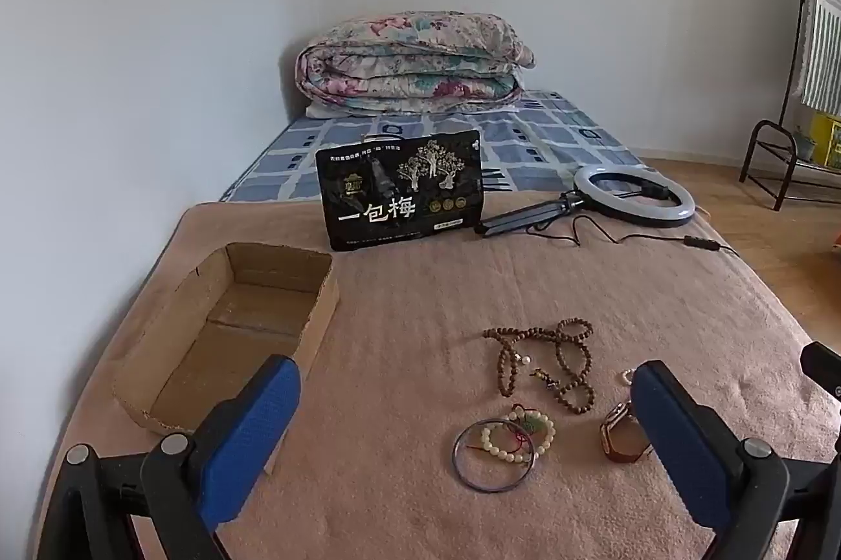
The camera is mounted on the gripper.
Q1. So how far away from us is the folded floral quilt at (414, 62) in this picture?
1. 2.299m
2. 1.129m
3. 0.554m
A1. 2

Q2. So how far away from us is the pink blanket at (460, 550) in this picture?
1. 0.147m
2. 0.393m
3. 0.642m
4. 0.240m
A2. 4

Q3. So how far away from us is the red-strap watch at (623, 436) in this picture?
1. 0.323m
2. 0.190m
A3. 1

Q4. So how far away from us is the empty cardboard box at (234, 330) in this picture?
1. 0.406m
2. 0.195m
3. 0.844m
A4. 1

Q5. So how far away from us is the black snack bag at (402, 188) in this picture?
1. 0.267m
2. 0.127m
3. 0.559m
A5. 3

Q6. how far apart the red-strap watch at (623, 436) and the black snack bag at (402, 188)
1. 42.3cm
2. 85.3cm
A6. 1

